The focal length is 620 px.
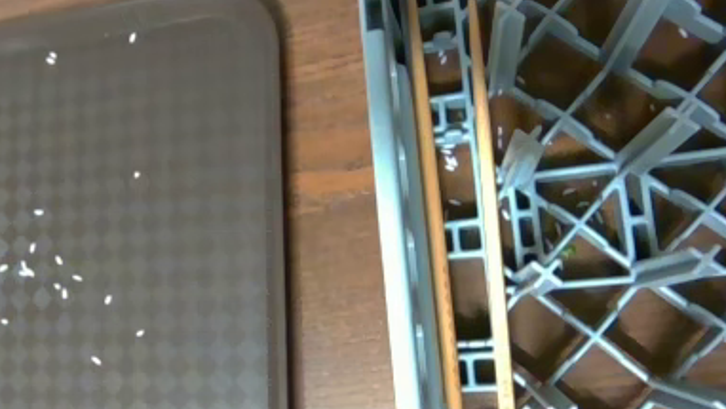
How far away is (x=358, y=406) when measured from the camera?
1.091ft

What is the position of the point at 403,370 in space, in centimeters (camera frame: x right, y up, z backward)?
(1.5, -6.3, -23.6)

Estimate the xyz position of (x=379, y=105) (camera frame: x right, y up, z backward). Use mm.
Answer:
(5, 39, -257)

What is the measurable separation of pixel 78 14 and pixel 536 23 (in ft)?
0.939

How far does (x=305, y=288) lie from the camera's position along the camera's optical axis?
1.144 ft

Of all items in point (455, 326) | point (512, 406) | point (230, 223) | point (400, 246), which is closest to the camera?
point (400, 246)

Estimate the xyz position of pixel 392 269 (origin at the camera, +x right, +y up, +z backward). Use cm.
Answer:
(1.1, -2.5, -24.3)

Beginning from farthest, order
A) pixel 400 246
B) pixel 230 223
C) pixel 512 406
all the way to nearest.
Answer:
pixel 230 223 > pixel 512 406 > pixel 400 246

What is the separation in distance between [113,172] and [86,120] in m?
0.042

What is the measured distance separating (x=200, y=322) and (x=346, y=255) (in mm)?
95

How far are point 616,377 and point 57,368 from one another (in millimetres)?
318

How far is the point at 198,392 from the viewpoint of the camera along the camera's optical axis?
343mm

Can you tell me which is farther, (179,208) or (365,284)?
(179,208)

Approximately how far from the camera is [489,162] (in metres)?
0.323

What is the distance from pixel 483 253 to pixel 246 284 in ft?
0.434

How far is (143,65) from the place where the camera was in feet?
1.270

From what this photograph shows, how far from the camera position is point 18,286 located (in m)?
0.374

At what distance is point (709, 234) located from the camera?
1.026 feet

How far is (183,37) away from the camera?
1.267 feet

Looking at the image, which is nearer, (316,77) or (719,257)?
(719,257)

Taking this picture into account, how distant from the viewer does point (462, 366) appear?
12.42 inches

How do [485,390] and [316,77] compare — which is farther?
[316,77]

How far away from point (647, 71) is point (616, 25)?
49 millimetres
